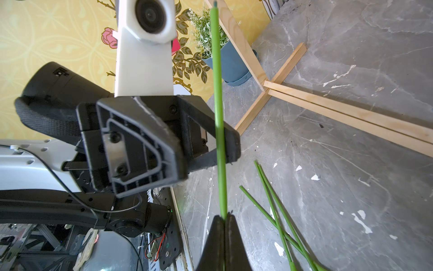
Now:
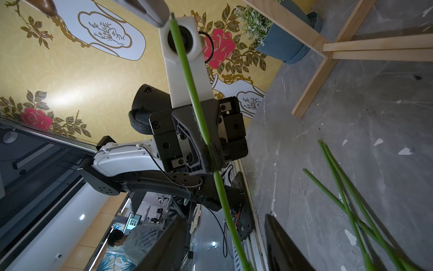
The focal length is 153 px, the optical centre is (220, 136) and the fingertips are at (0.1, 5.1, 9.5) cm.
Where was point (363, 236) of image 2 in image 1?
[288, 246]
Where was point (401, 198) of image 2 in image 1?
[313, 213]
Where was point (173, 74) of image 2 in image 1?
[131, 52]
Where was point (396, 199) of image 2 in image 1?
[310, 214]
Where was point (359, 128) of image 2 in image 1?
[286, 155]
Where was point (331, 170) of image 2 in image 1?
[264, 188]
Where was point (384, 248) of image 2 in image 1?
[303, 254]
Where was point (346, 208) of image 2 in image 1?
[277, 222]
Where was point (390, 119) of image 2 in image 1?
[306, 152]
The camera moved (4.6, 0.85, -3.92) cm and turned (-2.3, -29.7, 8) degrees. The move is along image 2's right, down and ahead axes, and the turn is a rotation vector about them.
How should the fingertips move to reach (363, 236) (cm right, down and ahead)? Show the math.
Same point in image 1: (288, 246)
Lens distortion: small
Corrected for the turn = (288, 246) rotated by (2.3, 29.7, -8) degrees = (450, 273)
Shift in x = 450 - 363 = 87 px
Pixels from centre = 450 - 220 = 230 px
Depth = (focal length * move right - pixels from centre * move ahead) / shift = (153 * 4.6 - 230 * (-3.92)) / 87 = (703.8 - (-901.6)) / 87 = 1605.4 / 87 = 18.5 cm
Right of the camera: about 17.3 cm
Down from the camera: about 11.4 cm
Offset = (right, down, depth) - fingertips = (17.3, 11.4, 18.5) - (0.1, 5.1, 9.5) = (17.2, 6.3, 9.0) cm
Between the fingers? no
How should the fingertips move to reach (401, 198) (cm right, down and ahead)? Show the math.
Same point in image 1: (313, 213)
Lens distortion: small
Corrected for the turn = (313, 213) rotated by (2.3, 29.7, -8) degrees = (512, 230)
Shift in x = 512 - 401 = 111 px
Pixels from centre = 512 - 220 = 292 px
Depth = (focal length * move right - pixels from centre * move ahead) / shift = (153 * 4.6 - 292 * (-3.92)) / 111 = (703.8 - (-1144.64)) / 111 = 1848.44 / 111 = 16.7 cm
Right of the camera: about 19.8 cm
Down from the camera: about 6.4 cm
Offset = (right, down, depth) - fingertips = (19.8, 6.4, 16.7) - (0.1, 5.1, 9.5) = (19.7, 1.3, 7.2) cm
Between the fingers? no
